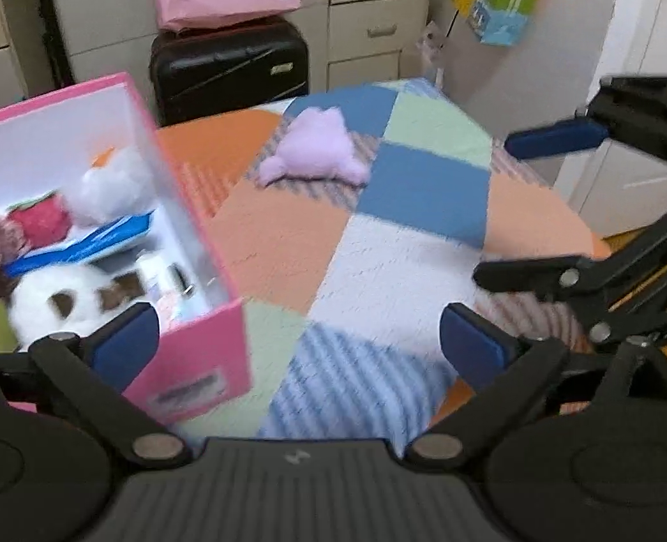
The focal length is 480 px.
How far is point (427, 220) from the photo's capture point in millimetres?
430

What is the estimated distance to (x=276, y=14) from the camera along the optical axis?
3.274ft

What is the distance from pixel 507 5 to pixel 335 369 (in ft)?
2.956

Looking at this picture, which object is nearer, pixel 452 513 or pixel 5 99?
pixel 452 513

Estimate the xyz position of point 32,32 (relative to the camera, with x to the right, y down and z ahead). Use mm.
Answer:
(-826, -628, 994)

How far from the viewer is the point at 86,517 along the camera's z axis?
0.047m

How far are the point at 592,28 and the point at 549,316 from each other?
728 mm

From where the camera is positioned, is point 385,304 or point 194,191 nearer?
point 385,304

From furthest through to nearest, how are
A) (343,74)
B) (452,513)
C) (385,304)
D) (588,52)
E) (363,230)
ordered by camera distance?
(343,74)
(588,52)
(363,230)
(385,304)
(452,513)

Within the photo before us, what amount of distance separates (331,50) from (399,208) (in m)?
0.980

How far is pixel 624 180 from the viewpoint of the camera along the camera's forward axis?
3.647 feet

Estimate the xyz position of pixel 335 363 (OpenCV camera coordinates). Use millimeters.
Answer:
(2, 66, 336)

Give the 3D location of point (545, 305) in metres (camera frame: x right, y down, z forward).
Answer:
(0.177, 0.034, 0.373)

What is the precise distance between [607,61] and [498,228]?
65.5cm

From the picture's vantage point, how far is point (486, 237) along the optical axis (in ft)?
1.380

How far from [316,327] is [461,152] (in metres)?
0.271

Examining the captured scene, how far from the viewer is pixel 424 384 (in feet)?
1.077

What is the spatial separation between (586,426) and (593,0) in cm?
97.7

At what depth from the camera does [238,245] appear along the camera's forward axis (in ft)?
1.310

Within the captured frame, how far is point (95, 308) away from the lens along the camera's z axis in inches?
10.98

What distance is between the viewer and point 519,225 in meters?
0.433

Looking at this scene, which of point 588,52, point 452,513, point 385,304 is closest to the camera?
point 452,513

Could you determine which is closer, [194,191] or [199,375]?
[199,375]
